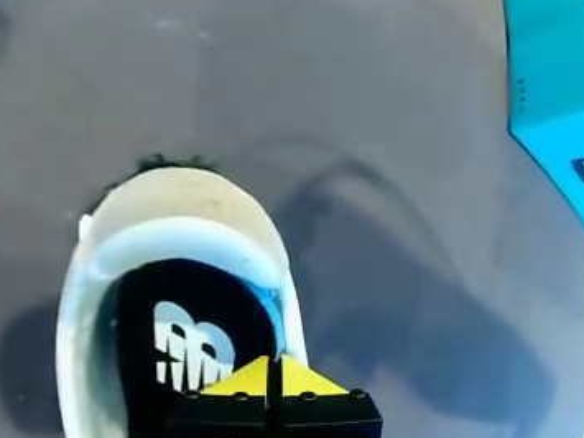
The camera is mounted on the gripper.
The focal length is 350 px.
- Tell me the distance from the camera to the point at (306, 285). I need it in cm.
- ~20.6 cm
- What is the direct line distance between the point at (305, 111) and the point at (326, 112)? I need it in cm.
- ~1.6 cm
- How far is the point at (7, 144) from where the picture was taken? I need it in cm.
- ~14.2 cm
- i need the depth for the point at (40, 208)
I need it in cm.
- ~14.9 cm
